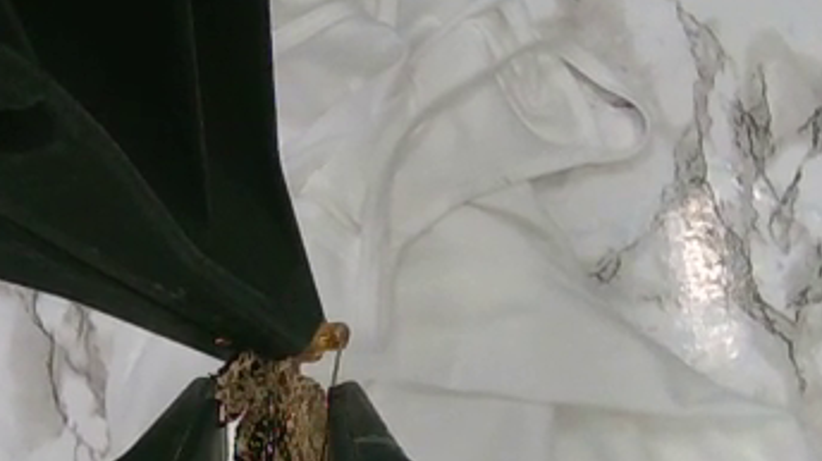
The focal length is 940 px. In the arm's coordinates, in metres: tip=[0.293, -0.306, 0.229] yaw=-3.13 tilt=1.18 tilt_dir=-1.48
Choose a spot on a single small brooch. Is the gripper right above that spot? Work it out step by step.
Single small brooch: at (275, 443)
Spot straight below the gripper: (276, 403)
Offset right in the image ≈ 0.002 m
Offset up in the image ≈ -0.007 m
Image right, in the arm's axes = (cos(yaw), sin(yaw)) = (cos(-3.13), sin(-3.13)) = (-1.000, -0.012)
Image up, in the arm's axes = (-sin(yaw), cos(yaw)) = (0.012, -1.000)
Move = offset right · image right + offset up · image up = 0.002 · (-1.000, -0.012) + (-0.007) · (0.012, -1.000) = (-0.002, 0.007) m
New position = tip + move = (0.293, -0.306) + (-0.002, 0.007) = (0.291, -0.299) m
Distance to move = √((-0.002)² + 0.007²) = 0.007 m
Lined up (within 0.02 m)? 0.007 < 0.02, so yes
